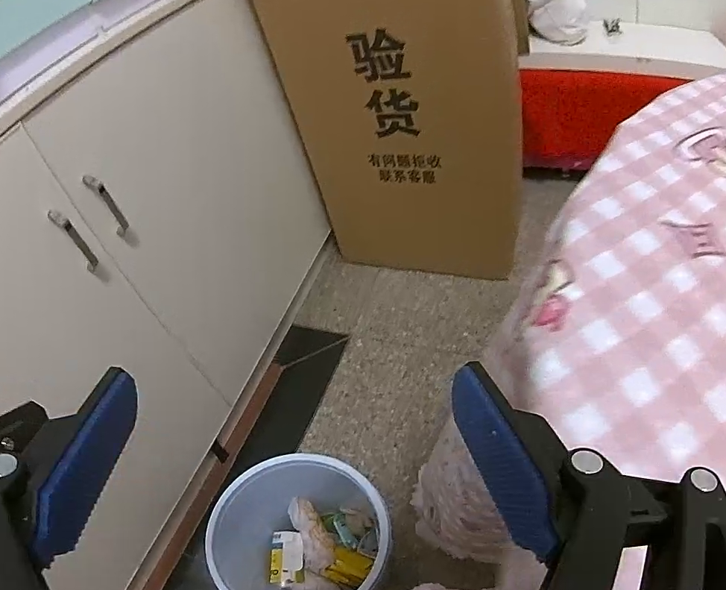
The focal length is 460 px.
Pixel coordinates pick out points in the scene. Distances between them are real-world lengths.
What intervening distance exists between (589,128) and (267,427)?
3.505 ft

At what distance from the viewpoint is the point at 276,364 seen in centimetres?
103.0

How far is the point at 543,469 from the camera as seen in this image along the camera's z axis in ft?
0.259

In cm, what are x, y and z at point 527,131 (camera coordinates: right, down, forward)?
(45.0, -41.8, 111.5)

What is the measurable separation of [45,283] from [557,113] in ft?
3.790

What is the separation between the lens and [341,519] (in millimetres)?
731

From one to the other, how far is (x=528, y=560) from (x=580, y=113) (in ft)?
3.843

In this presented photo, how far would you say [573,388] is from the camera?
138 millimetres

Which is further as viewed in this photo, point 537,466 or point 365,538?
point 365,538

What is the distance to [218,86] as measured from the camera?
0.699m

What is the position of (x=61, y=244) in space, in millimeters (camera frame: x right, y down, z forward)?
(-375, -57, 484)

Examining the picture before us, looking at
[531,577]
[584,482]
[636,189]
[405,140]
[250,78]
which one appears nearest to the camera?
[584,482]

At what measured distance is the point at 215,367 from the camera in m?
0.824

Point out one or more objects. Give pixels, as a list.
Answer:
- pink tabletop (703, 324)

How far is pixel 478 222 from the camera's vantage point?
964 millimetres

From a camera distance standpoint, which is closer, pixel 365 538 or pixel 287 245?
pixel 365 538

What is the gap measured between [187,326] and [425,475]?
0.459 meters

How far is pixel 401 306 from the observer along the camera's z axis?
107.8 cm
